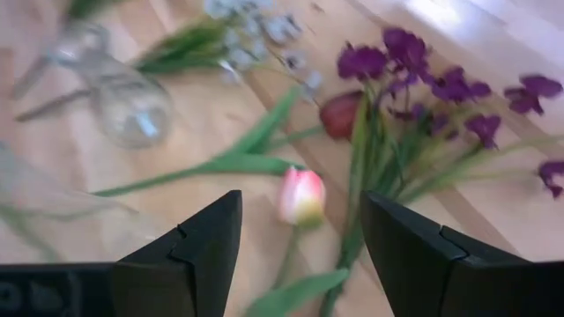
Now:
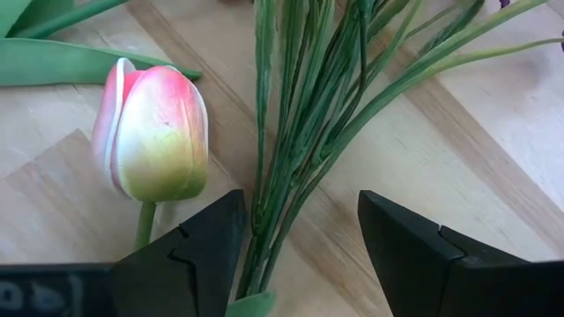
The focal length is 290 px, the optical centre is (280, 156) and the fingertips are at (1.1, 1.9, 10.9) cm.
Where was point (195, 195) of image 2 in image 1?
[317, 228]
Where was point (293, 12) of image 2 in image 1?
[369, 149]
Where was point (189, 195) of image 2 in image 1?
[314, 228]
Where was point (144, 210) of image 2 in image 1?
[293, 231]
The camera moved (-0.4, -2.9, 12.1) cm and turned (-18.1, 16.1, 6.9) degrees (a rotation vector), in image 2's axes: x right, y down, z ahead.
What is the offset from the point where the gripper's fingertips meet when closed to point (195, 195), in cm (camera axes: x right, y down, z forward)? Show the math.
Same point in image 1: (317, 228)
Lens distortion: small
Without the rotation = (317, 228) rotated by (18.1, -16.1, -6.9) degrees = (237, 135)
Parallax in y = 135 - 195 = -60 px
Pixels from centre = 135 - 156 = -21 px
Depth = (focal length * move down - pixels from centre * move ahead) / parallax = (290 * (-2.9) - (-21) * 12.1) / (-60) = (-841 - (-254.1)) / (-60) = -586.9 / (-60) = 9.8 cm
Right of the camera = (x - centre x) * depth / focal length = (195 - 280) * 9.8 / 290 = -2.9 cm
Down from the camera = (y - centre y) * depth / focal length = (195 - 156) * 9.8 / 290 = 1.3 cm
Offset = (right, down, depth) - fingertips = (-2.9, 1.3, 9.8) - (1.1, 1.9, 10.9) = (-4.0, -0.6, -1.1) cm
Between the fingers? maybe
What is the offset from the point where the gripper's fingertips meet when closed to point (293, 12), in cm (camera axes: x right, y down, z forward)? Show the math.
Same point in image 1: (369, 149)
Lens distortion: small
Without the rotation = (369, 149) rotated by (18.1, -16.1, -6.9) degrees = (280, 49)
Parallax in y = 49 - 12 = 37 px
Pixels from centre = 49 - 156 = -107 px
Depth = (focal length * move down - pixels from centre * move ahead) / parallax = (290 * (-2.9) - (-107) * 12.1) / 37 = (-841 - (-1294.7)) / 37 = 453.7 / 37 = 12.3 cm
Right of the camera = (x - centre x) * depth / focal length = (293 - 280) * 12.3 / 290 = 0.6 cm
Down from the camera = (y - centre y) * depth / focal length = (12 - 156) * 12.3 / 290 = -6.1 cm
Offset = (right, down, depth) - fingertips = (0.6, -6.1, 12.3) - (1.1, 1.9, 10.9) = (-0.5, -8.0, 1.4) cm
Between the fingers? no
